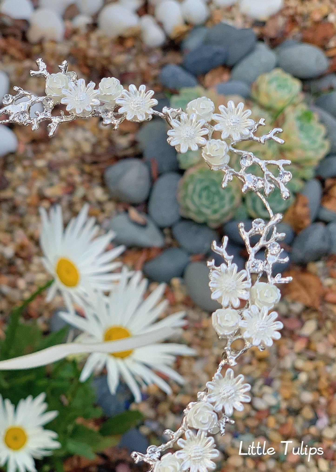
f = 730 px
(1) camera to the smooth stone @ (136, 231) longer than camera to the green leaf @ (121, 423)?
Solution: Yes
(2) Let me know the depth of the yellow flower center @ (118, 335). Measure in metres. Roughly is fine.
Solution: 0.58
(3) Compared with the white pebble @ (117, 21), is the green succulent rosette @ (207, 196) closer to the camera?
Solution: Yes
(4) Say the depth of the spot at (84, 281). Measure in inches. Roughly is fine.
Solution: 24
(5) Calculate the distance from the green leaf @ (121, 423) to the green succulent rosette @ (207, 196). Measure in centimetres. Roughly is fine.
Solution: 28
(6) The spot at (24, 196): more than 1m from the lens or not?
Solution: No
